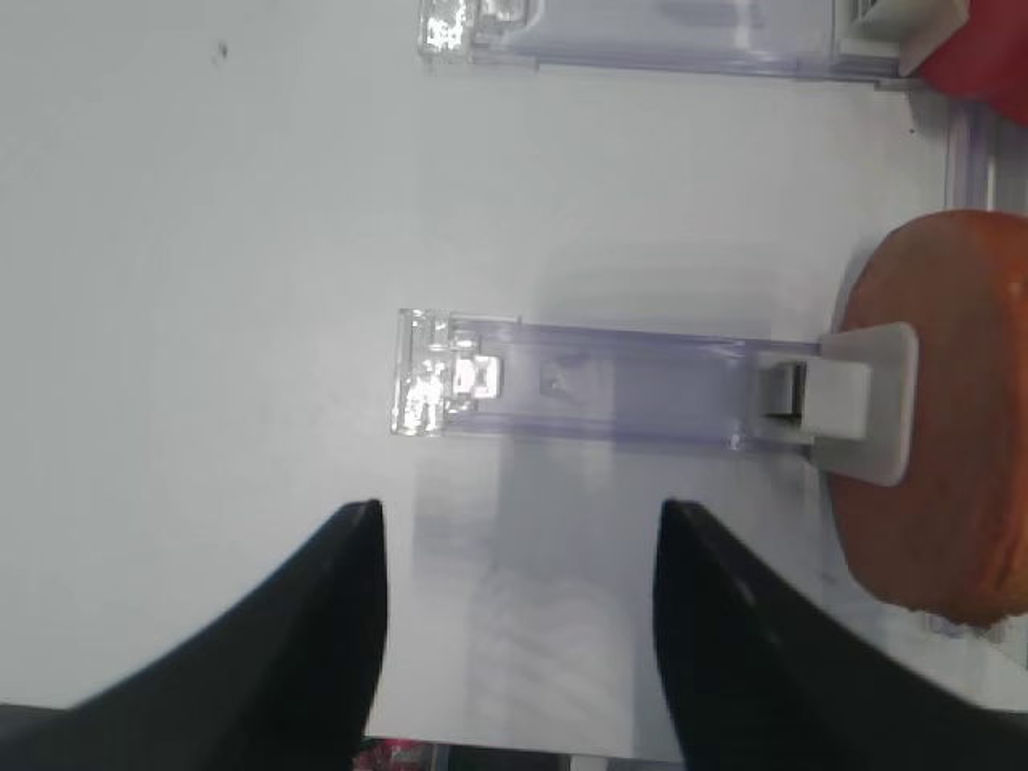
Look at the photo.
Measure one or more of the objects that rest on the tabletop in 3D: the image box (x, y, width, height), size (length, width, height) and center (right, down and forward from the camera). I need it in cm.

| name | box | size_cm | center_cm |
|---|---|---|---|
| clear plastic slider | [392, 310, 527, 175] | [12.7, 3.8, 5.9] | [2.7, 0.0, 21.1] |

